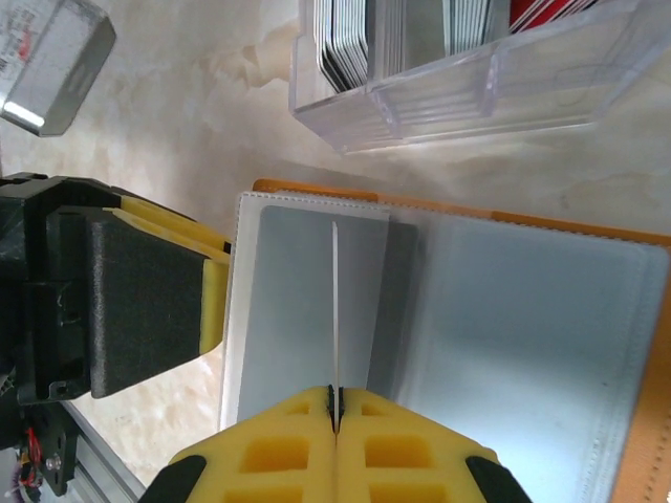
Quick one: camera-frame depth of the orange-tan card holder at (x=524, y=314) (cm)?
About 12 cm.
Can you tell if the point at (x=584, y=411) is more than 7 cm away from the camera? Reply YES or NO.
YES.
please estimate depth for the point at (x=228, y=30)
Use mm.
Maybe 210 mm.
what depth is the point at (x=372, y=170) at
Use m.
About 0.16 m from the camera.
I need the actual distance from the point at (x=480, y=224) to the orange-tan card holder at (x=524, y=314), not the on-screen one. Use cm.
The distance is about 3 cm.
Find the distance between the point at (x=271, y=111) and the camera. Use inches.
It's roughly 8 in from the lens.
